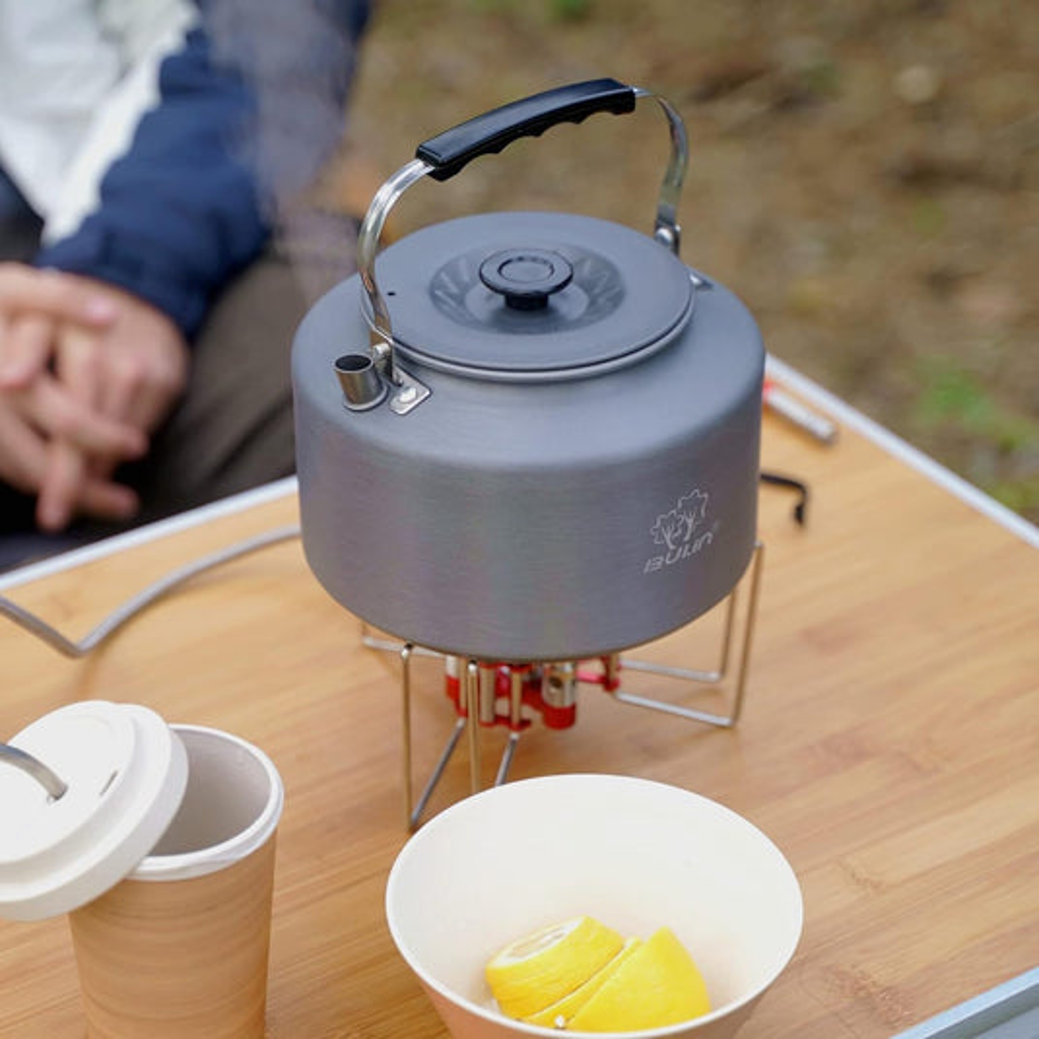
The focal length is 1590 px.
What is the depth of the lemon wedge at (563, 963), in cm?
67.5
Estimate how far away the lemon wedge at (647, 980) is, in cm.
65.4
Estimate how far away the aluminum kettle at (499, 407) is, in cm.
73.0
